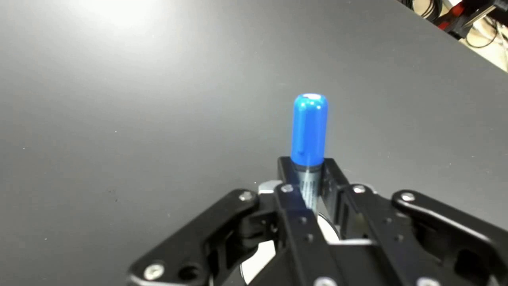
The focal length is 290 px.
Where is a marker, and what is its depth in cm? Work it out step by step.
Location: (309, 131)
Edges: (291, 151), (323, 153)
Size in pixels = √((323 - 291)² + (153 - 151)²) = 32 px
Real size ≈ 1.8 cm
Distance = focal length × real size / size in pixels = 290 × 1.8 / 32 = 16.3 cm
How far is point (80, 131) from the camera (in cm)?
35.6
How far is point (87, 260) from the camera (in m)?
0.336
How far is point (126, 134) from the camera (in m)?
0.357
